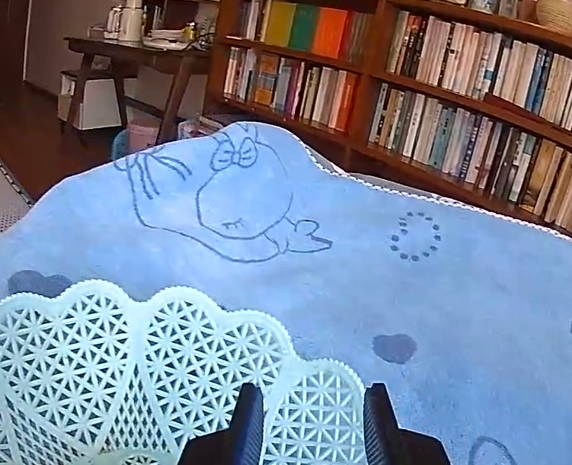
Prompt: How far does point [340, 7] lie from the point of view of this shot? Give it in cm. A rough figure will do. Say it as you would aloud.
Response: One hundred sixty-one centimetres

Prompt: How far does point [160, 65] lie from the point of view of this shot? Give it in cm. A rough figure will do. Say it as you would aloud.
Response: One hundred ninety-four centimetres

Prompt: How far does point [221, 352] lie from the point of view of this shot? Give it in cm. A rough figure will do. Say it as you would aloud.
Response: Twenty-two centimetres

